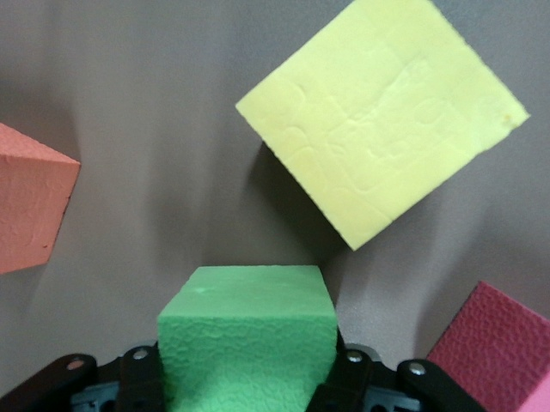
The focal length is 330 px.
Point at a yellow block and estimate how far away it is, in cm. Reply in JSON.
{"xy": [388, 120], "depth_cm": 10.0}
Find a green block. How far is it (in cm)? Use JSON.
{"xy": [245, 331], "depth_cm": 11.2}
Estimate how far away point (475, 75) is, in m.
0.10
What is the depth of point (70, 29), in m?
0.18
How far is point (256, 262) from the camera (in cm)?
17.1
